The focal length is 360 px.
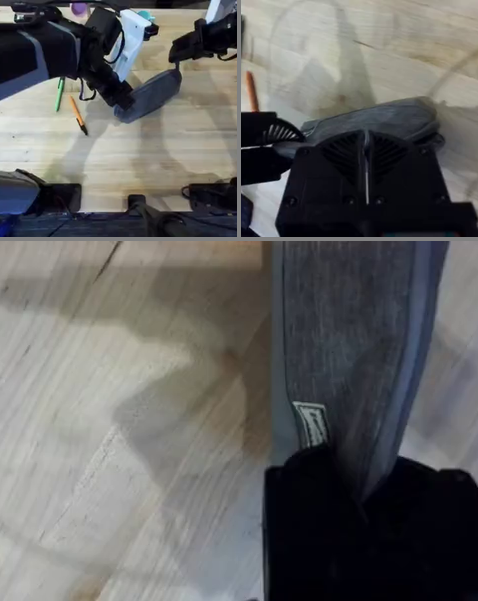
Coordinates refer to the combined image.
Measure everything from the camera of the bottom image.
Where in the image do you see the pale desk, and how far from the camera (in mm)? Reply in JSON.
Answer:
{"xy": [91, 421], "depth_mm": 216}

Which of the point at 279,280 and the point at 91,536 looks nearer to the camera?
the point at 279,280

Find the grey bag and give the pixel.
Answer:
(355, 351)

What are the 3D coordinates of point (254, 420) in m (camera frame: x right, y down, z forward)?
(0.010, 0.000, 0.237)

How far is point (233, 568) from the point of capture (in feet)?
0.824

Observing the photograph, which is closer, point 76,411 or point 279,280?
point 279,280

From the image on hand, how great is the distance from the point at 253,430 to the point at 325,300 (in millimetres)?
96

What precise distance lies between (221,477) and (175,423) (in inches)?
1.83

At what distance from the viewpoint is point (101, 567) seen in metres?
0.232

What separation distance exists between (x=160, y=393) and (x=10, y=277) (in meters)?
0.096

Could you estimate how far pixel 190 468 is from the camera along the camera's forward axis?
0.765 feet

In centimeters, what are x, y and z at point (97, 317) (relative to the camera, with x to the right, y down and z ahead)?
(-7.9, -5.8, 20.8)

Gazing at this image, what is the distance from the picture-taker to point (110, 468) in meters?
0.223

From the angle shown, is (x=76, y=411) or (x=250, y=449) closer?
(x=76, y=411)

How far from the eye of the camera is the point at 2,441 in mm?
208

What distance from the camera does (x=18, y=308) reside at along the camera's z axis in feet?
0.654

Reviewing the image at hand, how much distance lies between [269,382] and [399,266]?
4.44 inches

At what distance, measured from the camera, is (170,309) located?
21.5 cm

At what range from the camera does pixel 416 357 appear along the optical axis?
0.138 meters
